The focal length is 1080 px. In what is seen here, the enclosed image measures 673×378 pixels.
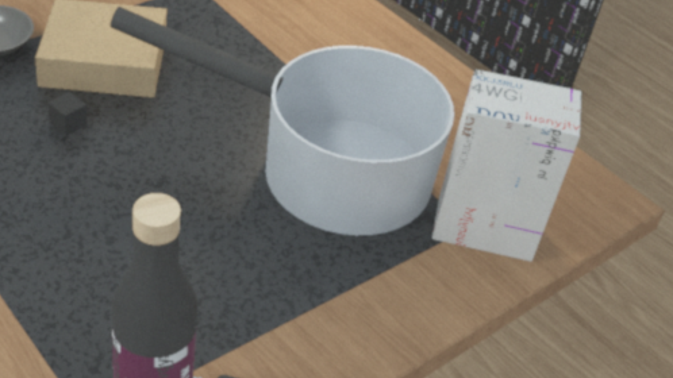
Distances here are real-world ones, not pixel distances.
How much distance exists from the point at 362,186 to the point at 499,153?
0.123 m

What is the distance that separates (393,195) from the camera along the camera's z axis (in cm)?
98.4

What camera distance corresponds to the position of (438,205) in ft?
3.422

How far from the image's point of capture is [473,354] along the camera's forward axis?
2119 mm

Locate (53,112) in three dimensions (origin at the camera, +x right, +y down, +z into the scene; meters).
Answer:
(-0.282, -0.076, 1.054)

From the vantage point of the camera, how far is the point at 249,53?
1196mm

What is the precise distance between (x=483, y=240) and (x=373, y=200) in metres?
0.112

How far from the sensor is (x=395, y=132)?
1117 mm

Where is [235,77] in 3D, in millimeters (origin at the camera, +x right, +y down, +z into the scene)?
(-95, -106, 1015)

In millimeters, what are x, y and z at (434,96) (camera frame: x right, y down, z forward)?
(94, -89, 1051)

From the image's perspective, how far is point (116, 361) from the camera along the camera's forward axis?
0.762 meters

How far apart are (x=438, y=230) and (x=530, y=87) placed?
0.158 m

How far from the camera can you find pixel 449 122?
1002 millimetres

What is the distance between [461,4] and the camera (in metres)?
2.787

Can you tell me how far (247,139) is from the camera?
1.091 metres
